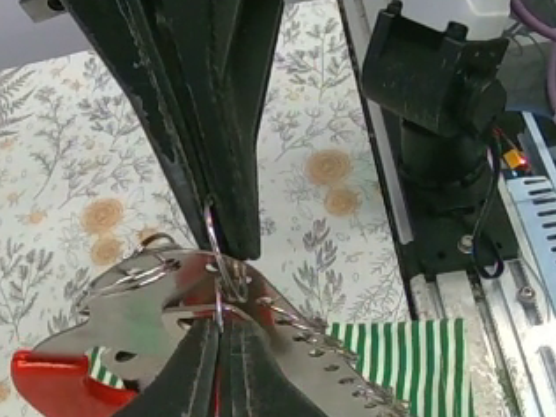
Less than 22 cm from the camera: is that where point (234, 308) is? Yes
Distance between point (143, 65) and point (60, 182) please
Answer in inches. Approx. 21 in
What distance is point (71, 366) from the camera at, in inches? Approx. 7 in
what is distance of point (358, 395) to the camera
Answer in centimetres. Approx. 18 cm
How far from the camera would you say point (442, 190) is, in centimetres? Approx. 54 cm
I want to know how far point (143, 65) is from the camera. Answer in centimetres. Approx. 14 cm
